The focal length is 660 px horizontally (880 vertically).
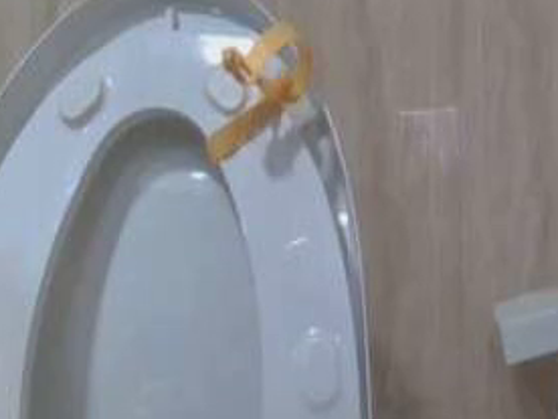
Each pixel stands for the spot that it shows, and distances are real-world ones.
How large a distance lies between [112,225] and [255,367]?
0.170 metres

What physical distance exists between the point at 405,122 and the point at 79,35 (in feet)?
1.346

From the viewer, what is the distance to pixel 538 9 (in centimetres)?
84.7

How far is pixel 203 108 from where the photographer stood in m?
0.625

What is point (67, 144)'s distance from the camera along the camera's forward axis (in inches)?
25.52

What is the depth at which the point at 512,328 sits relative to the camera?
744 millimetres

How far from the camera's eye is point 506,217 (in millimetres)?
867

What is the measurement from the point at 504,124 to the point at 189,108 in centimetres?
45.0

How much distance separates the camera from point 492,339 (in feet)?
2.865

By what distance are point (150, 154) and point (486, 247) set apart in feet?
1.516

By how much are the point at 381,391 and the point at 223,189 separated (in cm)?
38.0

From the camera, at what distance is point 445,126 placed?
87.8 cm

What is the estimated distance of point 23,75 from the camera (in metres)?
0.672

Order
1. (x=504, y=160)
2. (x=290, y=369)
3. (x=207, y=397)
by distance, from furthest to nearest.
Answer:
(x=504, y=160)
(x=207, y=397)
(x=290, y=369)

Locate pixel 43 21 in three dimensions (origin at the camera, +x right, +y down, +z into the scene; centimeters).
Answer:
(-29.9, -18.1, 95.4)

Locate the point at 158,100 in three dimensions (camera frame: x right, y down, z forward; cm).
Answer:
(-10.5, -7.3, 63.9)

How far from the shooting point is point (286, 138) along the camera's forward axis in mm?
597

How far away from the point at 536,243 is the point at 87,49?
0.578m

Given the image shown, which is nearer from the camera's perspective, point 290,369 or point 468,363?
point 290,369

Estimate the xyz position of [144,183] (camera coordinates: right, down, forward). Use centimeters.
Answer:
(-12.3, -1.7, 65.9)

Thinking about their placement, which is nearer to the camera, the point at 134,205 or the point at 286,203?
the point at 286,203

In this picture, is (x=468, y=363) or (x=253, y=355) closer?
(x=253, y=355)

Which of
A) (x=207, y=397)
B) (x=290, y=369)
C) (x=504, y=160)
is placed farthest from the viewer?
(x=504, y=160)
